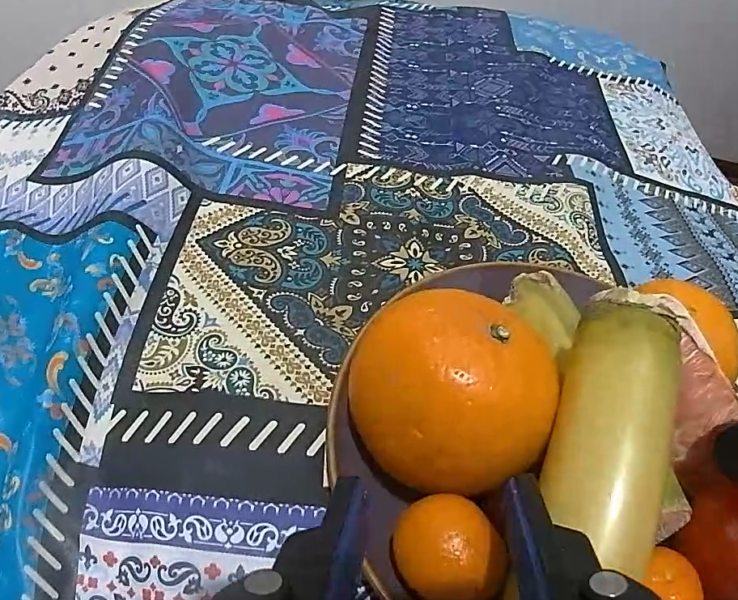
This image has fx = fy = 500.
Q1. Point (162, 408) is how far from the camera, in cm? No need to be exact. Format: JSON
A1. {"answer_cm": 17}

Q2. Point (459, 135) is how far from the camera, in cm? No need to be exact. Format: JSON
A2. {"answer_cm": 33}

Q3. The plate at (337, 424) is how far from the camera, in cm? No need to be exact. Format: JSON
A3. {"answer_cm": 15}

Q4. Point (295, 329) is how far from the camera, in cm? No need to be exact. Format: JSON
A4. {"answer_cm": 21}

